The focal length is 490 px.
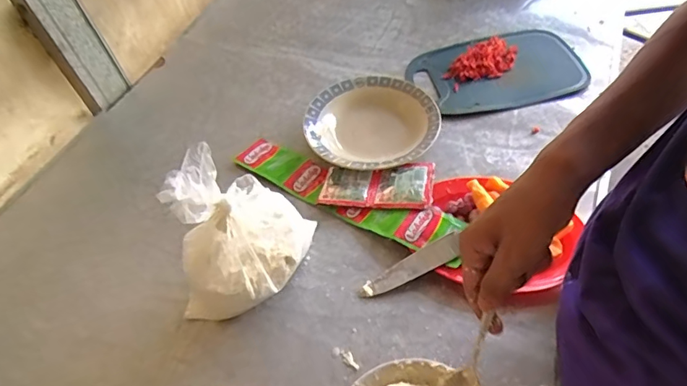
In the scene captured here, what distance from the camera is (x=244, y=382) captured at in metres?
0.540

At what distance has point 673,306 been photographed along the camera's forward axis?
11.07 inches

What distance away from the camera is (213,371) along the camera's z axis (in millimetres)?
551

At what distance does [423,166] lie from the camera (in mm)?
681

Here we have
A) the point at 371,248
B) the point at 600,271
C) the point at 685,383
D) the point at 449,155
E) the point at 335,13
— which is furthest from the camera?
the point at 335,13

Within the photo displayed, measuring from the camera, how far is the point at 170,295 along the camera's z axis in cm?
61.1

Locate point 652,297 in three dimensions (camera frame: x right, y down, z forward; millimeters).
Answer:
(193, 66, 294)

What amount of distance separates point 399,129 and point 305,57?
26.8cm

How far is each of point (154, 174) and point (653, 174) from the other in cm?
64.9

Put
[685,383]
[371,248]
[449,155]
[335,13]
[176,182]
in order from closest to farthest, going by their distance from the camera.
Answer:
[685,383] → [176,182] → [371,248] → [449,155] → [335,13]

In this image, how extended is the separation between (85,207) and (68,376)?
235 mm

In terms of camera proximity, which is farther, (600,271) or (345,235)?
(345,235)

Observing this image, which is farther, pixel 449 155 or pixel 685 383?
pixel 449 155

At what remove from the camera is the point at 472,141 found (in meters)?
0.742

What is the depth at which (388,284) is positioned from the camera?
1.912 feet

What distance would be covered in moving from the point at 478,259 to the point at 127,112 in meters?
0.644

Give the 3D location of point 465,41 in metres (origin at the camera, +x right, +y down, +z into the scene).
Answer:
(0.230, -0.286, 0.896)

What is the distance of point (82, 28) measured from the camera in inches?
29.99

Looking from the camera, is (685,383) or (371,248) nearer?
(685,383)

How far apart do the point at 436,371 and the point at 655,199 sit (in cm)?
25.9

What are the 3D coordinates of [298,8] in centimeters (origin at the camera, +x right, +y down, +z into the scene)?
(-8.9, -37.6, 99.8)

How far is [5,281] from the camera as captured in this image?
2.164ft

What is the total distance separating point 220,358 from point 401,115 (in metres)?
0.425
